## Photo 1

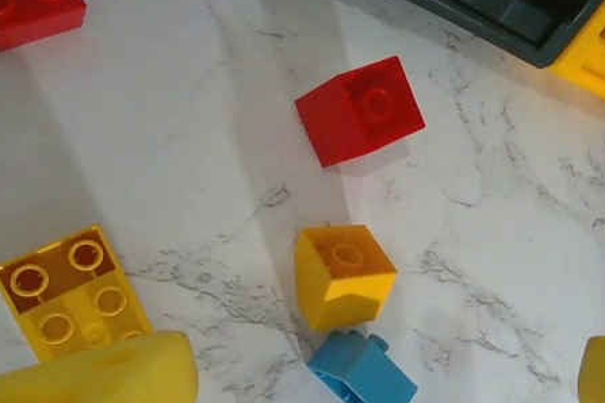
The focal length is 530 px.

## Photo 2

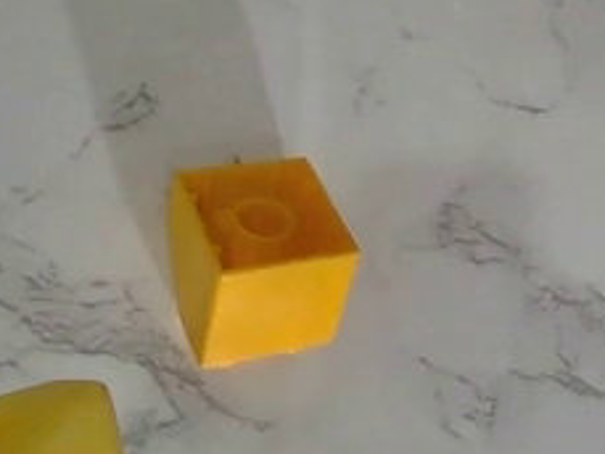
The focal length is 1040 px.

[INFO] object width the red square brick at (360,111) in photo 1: 3.2 cm.
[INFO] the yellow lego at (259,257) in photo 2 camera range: 20.8 cm.
